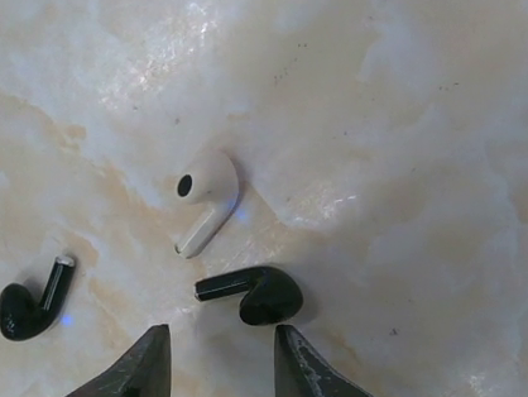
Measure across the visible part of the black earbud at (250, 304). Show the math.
Physical span: about 1.6 cm
Edge pixels: (244, 270), (255, 325)
Span in the image = sqrt((255 - 244)^2 + (325 - 270)^2) = 56 px
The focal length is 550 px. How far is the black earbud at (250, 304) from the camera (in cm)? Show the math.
Distance = focal length * physical span / span in the image = 550 * 1.6 / 56 = 15.7 cm
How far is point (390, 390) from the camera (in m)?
0.15
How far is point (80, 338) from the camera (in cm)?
17.7
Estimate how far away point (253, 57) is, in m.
0.15
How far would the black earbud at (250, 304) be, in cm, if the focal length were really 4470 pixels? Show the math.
Distance = focal length * physical span / span in the image = 4470 * 1.6 / 56 = 127.7 cm
